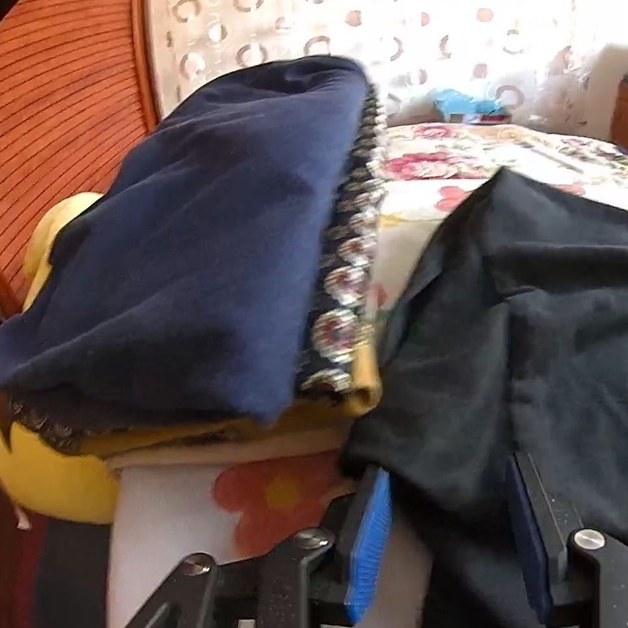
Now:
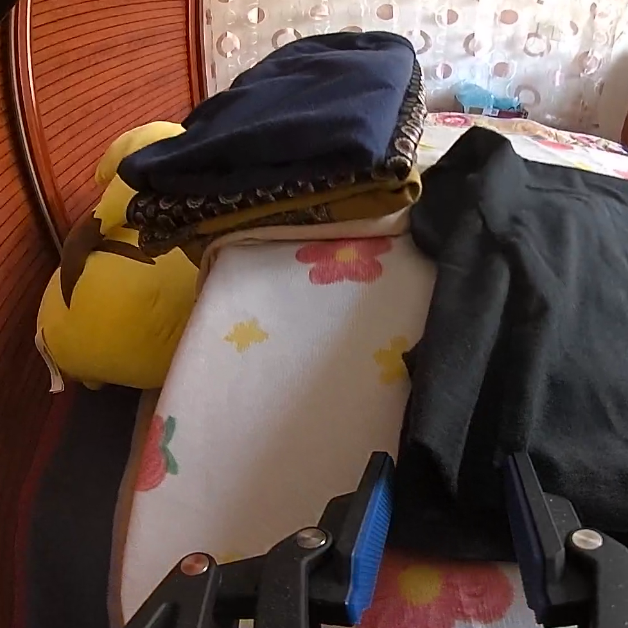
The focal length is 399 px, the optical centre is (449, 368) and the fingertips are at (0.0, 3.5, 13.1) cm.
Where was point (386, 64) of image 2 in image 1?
[309, 127]
